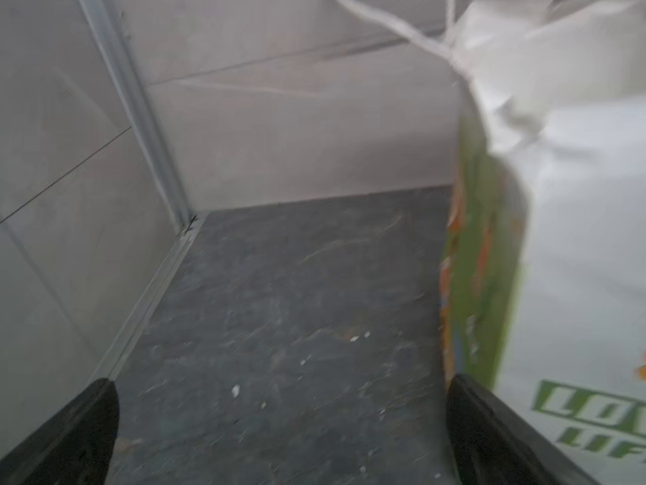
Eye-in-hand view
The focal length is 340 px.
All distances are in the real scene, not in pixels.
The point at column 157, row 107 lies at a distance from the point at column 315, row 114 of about 0.278 m.
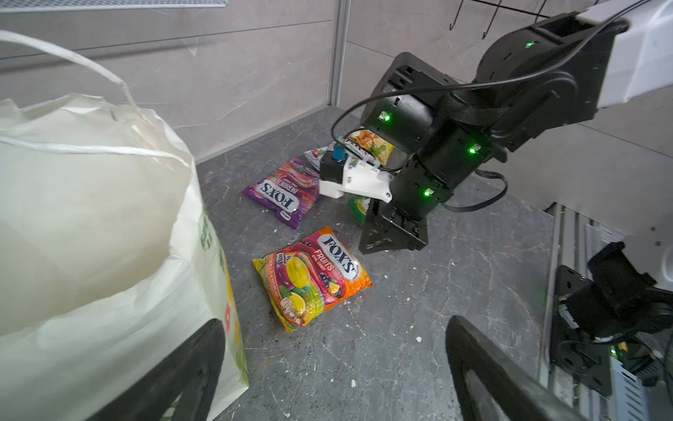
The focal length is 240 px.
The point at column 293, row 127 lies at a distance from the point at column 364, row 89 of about 0.279 m.
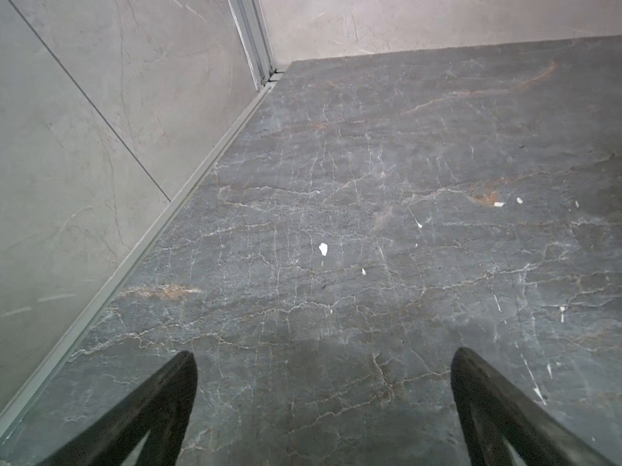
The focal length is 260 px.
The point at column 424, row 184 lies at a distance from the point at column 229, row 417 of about 0.197 m.
